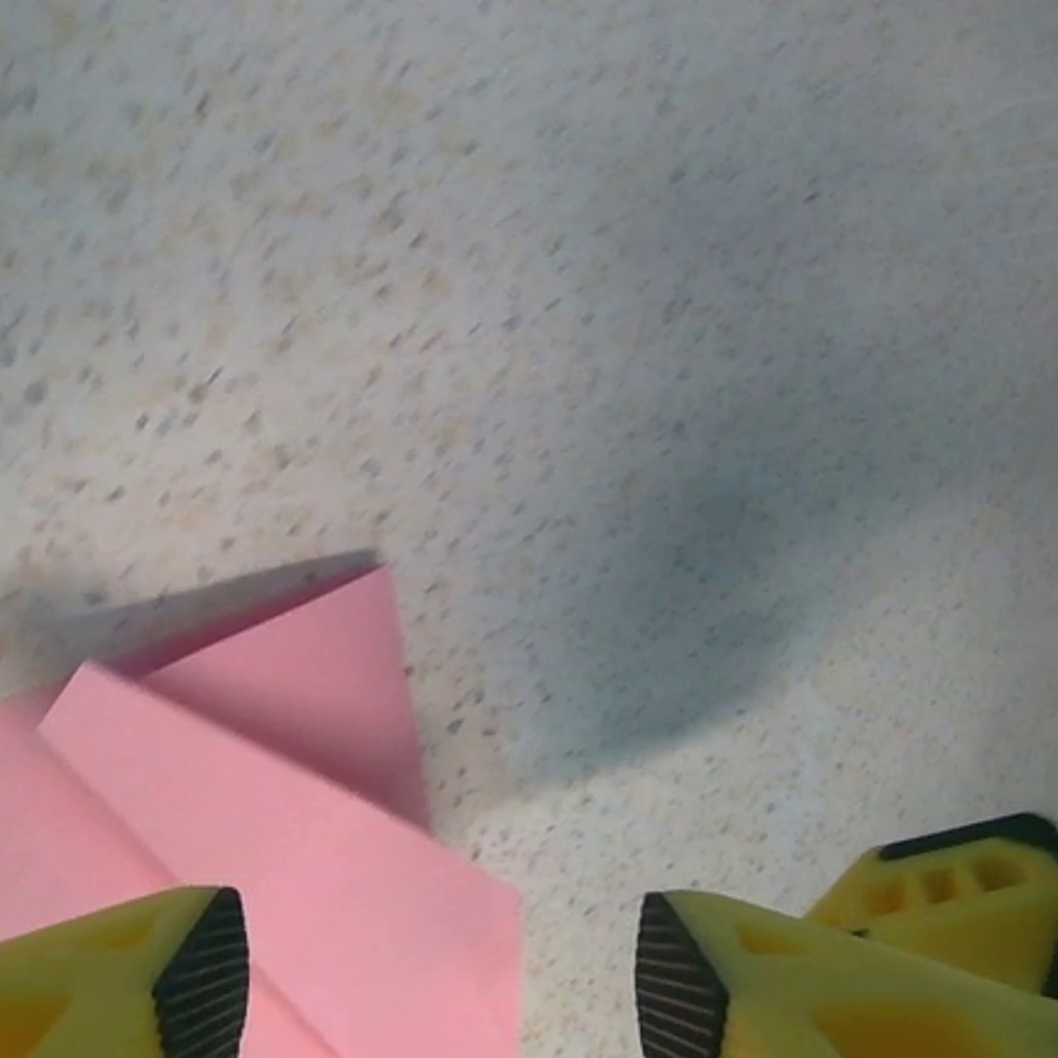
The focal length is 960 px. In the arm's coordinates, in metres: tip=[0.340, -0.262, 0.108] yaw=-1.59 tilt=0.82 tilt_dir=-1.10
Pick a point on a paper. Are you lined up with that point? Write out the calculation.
Paper: pixel (250, 763)
Going straight down, the gripper lands at: (78, 744)
Gap right in the image ~ 0.026 m
Gap up in the image ~ -0.005 m
Image right, in the arm's axes = (cos(yaw), sin(yaw)) = (cos(-1.59), sin(-1.59)) = (-0.019, -1.000)
Image up, in the arm's axes = (-sin(yaw), cos(yaw)) = (1.000, -0.019)
Move = gap right * image right + gap up * image up = 0.026 * (-0.019, -1.000) + (-0.005) * (1.000, -0.019) = (-0.005, -0.026) m
Goal = tip + move = (0.340, -0.262) + (-0.005, -0.026) = (0.335, -0.288) m
Length of the move = sqrt((-0.005)**2 + (-0.026)**2) = 0.026 m
Lined up (within 0.02 m)? 0.026 >= 0.02, so no
